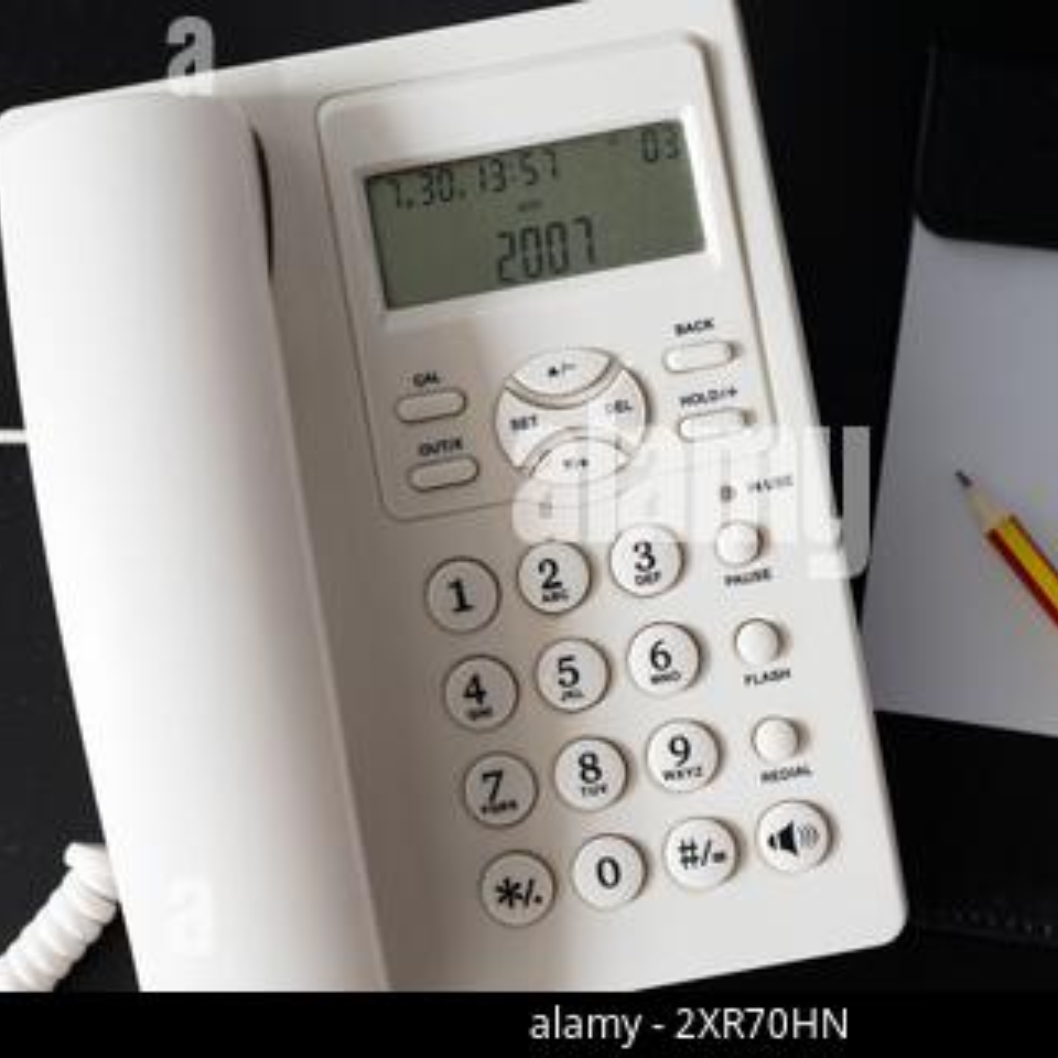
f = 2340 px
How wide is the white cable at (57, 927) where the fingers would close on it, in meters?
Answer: about 0.013 meters
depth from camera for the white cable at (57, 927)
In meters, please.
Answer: about 0.508 meters
